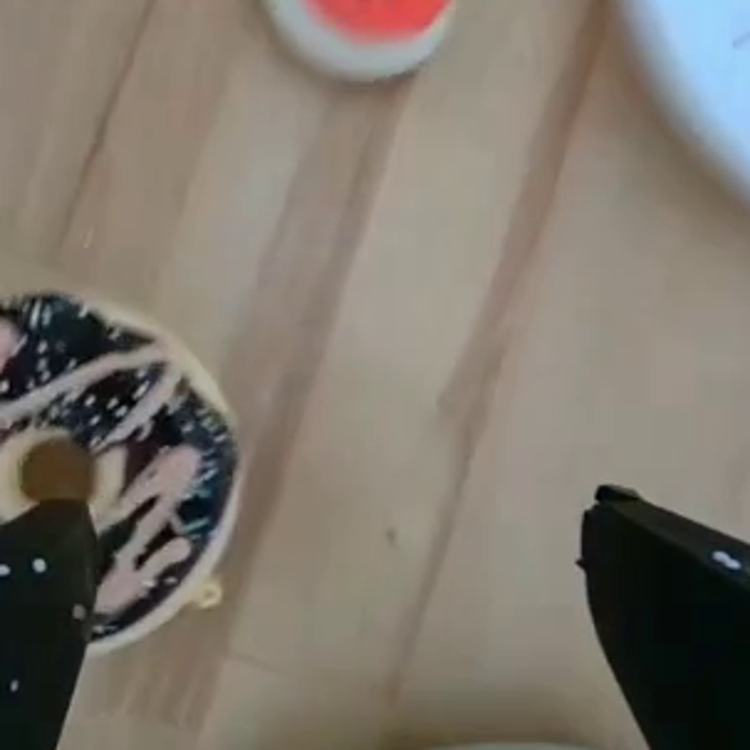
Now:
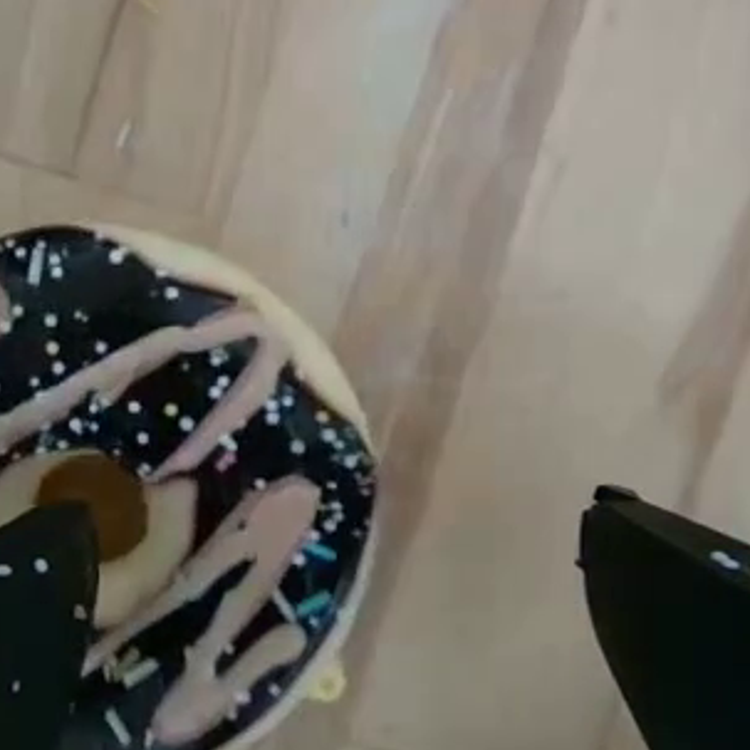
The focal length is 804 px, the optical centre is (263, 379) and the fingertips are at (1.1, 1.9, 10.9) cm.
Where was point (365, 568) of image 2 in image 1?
[230, 507]
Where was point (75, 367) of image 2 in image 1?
[56, 375]
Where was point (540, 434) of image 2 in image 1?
[357, 440]
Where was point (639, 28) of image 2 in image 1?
[417, 190]
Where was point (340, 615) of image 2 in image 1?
[215, 534]
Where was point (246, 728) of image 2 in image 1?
[156, 606]
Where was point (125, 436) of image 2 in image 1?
[83, 420]
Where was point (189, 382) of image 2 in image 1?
[123, 387]
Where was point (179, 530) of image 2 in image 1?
[114, 479]
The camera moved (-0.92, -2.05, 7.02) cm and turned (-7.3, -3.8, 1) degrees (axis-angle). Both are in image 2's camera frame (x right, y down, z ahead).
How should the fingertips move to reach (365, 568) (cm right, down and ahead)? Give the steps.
Same point in image 1: (230, 507)
Lens distortion: small
Corrected for the turn = (230, 507) rotated by (7.3, 3.8, -1) degrees = (285, 404)
Parallax in y = 404 - 568 = -164 px
Pixels from centre = 404 - 379 = 25 px
Depth = (focal length * move down - pixels from centre * move ahead) / parallax = (804 * (-2.05) - 25 * 7.02) / (-164) = (-1648.2 - 175.5) / (-164) = -1823.7 / (-164) = 11.1 cm
Right of the camera = (x - centre x) * depth / focal length = (365 - 263) * 11.1 / 804 = 1.4 cm
Down from the camera = (y - centre y) * depth / focal length = (568 - 379) * 11.1 / 804 = 2.6 cm
Offset = (right, down, depth) - fingertips = (1.4, 2.6, 11.1) - (1.1, 1.9, 10.9) = (0.3, 0.7, 0.2) cm
Would the fingertips close on that exact spot? yes
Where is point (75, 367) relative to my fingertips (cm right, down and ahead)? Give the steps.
Same point in image 1: (56, 375)
Lens distortion: small
Corrected for the turn = (56, 375) rotated by (7.3, 3.8, -1) degrees = (110, 276)
Parallax in y = 276 - 367 = -91 px
Pixels from centre = 276 - 379 = -103 px
Depth = (focal length * move down - pixels from centre * move ahead) / parallax = (804 * (-2.05) - (-103) * 7.02) / (-91) = (-1648.2 - (-723.06)) / (-91) = -925.14 / (-91) = 10.2 cm
Right of the camera = (x - centre x) * depth / focal length = (75 - 263) * 10.2 / 804 = -2.4 cm
Down from the camera = (y - centre y) * depth / focal length = (367 - 379) * 10.2 / 804 = -0.2 cm
Offset = (right, down, depth) - fingertips = (-2.4, -0.2, 10.2) - (1.1, 1.9, 10.9) = (-3.5, -2.1, -0.7) cm
Would the fingertips close on that exact spot? no
